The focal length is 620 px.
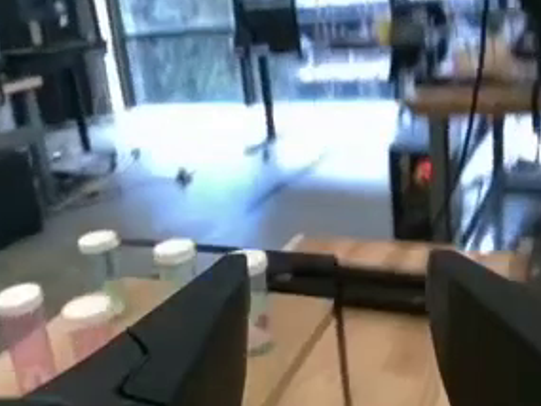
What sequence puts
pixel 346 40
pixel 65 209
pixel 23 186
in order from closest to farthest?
1. pixel 23 186
2. pixel 65 209
3. pixel 346 40

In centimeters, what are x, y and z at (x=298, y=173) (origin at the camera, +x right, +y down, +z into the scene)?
(18.1, -19.1, 388.3)

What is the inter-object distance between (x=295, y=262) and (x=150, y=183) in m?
3.35

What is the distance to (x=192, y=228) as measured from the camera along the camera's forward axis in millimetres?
3206

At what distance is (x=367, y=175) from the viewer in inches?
144.06

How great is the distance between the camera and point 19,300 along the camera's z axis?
360mm

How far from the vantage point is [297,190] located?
357.1cm

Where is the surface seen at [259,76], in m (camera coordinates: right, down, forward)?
(-0.090, -1.013, 4.878)

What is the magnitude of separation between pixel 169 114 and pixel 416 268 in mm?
5018

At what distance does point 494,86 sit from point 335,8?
2816 mm

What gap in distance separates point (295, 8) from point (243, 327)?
4.33 metres

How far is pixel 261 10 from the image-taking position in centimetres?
429.5

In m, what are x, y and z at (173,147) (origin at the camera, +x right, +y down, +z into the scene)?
(-0.748, -0.440, 4.769)

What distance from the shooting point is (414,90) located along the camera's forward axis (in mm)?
2006

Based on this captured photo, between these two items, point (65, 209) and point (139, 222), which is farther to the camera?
point (65, 209)

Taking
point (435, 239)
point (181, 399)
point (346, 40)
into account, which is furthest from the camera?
point (346, 40)

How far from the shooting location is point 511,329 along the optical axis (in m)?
0.07

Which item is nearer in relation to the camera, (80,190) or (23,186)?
(23,186)

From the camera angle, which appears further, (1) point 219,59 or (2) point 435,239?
(1) point 219,59

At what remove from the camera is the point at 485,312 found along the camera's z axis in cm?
8.1

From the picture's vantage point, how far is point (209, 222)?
3268 millimetres

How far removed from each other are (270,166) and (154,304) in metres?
3.67

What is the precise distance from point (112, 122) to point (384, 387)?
16.913ft
